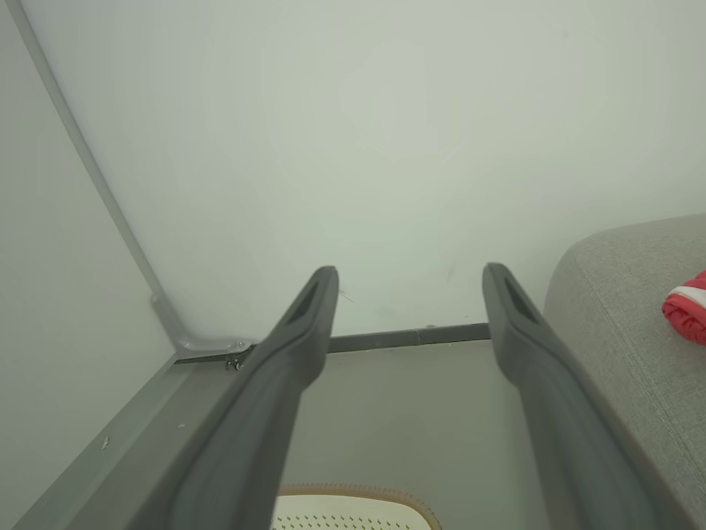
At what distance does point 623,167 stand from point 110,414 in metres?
1.189

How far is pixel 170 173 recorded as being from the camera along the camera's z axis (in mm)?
859

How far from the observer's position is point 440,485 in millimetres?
590

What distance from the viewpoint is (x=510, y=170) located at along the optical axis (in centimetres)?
68.2

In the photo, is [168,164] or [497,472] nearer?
[497,472]

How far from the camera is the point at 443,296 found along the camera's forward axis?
845mm

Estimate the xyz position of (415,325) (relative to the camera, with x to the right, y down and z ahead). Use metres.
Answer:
(0.159, 0.150, 0.898)

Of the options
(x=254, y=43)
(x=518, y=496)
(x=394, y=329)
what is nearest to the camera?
(x=518, y=496)

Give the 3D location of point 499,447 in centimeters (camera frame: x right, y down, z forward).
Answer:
(26.8, 33.4, 62.0)

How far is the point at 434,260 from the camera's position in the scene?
2.649 feet

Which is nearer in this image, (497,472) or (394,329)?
(497,472)

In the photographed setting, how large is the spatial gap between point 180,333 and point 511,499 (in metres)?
0.920

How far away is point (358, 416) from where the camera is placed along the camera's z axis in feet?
2.560

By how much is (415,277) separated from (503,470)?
1.415 feet

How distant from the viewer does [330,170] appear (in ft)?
2.520

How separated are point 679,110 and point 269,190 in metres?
0.773

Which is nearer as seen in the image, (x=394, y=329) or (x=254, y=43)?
(x=254, y=43)

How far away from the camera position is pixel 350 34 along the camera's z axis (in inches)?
25.53

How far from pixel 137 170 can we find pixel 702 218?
1.036 m

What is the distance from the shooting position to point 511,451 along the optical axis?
606mm

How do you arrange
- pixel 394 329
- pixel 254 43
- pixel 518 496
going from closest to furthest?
1. pixel 518 496
2. pixel 254 43
3. pixel 394 329

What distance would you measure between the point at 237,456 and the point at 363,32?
72.1 centimetres

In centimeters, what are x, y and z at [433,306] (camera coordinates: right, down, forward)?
(19.6, 9.9, 86.2)
